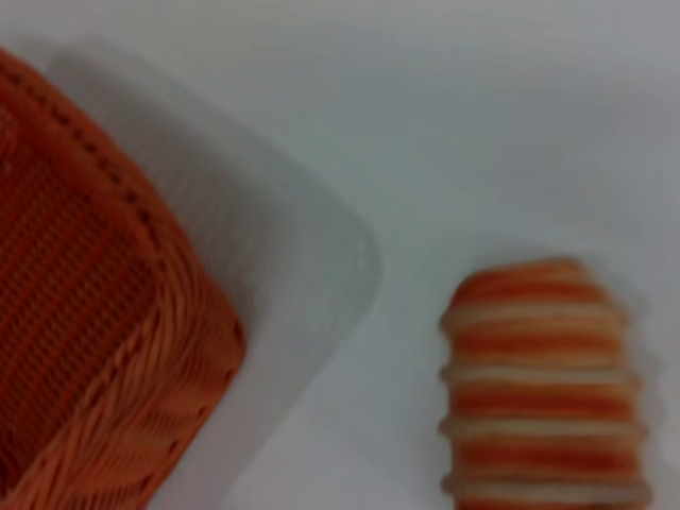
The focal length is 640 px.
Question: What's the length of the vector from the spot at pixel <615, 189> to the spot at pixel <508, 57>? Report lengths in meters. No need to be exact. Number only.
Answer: 0.09

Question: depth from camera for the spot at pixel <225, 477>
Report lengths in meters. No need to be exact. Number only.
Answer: 0.34

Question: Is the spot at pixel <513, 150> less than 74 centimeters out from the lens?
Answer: Yes

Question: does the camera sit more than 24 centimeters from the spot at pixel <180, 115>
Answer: Yes

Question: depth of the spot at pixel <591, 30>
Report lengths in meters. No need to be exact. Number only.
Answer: 0.32

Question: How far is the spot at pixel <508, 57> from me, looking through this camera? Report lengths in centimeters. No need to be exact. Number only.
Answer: 33

